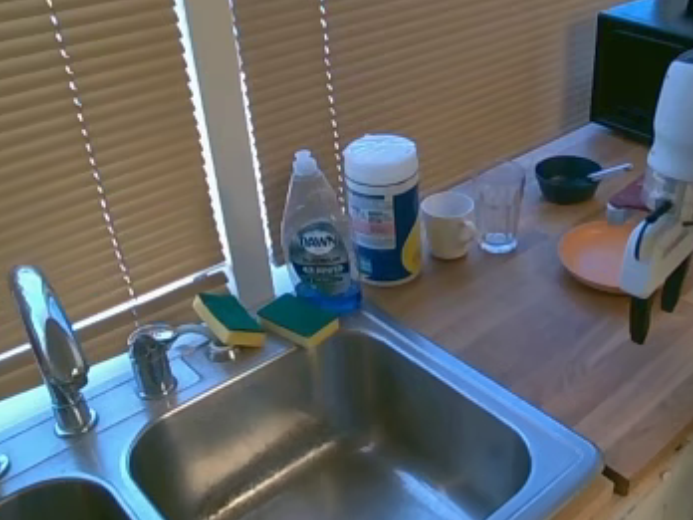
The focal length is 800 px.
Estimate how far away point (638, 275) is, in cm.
87.5
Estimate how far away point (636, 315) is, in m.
0.957
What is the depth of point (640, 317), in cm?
95.4
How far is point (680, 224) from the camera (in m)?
0.894
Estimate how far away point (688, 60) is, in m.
0.821
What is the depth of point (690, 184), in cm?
86.1
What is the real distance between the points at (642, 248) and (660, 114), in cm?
14.4
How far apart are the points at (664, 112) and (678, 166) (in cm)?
6.0
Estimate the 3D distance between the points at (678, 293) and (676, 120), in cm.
27.3
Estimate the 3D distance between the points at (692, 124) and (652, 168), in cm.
7.6
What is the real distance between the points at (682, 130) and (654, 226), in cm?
10.7
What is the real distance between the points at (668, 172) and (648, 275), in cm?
11.4
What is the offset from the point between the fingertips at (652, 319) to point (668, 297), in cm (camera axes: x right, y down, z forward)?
2.6, -2.6, 2.1
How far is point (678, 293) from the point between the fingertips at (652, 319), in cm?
4.8
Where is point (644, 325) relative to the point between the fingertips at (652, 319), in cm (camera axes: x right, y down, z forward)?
-2.3, 0.1, -5.4
